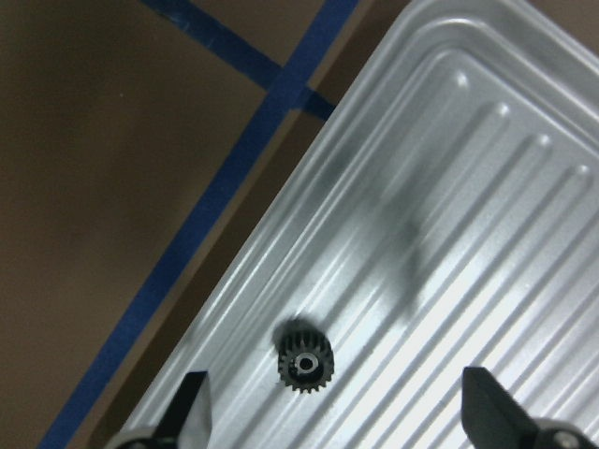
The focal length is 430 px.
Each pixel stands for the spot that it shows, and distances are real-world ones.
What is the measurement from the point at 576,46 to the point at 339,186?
0.096m

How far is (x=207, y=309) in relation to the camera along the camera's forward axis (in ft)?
0.548

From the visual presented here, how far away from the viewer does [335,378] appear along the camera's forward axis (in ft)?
0.571

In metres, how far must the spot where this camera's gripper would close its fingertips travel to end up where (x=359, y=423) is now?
0.032

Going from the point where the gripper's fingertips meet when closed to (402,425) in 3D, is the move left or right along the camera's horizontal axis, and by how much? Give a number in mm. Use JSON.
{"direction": "right", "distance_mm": 29}

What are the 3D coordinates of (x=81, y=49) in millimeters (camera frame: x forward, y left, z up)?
(151, 79, 61)

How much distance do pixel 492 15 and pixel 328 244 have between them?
9.6 cm

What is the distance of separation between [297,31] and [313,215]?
0.065 metres

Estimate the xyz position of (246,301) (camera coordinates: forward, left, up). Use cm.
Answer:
(16.7, 2.3, -3.1)

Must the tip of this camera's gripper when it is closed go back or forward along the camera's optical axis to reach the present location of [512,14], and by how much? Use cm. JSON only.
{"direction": "back", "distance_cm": 1.8}

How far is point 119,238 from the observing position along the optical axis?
16.4 cm

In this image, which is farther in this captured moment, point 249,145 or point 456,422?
point 456,422

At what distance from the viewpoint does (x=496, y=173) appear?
0.521ft

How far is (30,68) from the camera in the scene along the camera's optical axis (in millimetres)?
153

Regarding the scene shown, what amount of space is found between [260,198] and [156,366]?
80 mm

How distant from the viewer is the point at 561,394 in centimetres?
17.6

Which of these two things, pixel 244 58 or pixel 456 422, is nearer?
pixel 244 58

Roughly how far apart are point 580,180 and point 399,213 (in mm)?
68

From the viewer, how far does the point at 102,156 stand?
0.158m

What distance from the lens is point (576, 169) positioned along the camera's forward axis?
0.520 feet

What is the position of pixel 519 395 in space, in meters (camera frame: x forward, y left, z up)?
(0.176, -0.088, -0.071)

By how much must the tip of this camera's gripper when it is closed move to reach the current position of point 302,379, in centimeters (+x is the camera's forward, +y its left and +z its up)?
(0.3, 1.2, 0.1)

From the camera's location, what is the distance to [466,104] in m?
0.154

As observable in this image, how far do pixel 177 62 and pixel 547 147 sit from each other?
13.7 centimetres
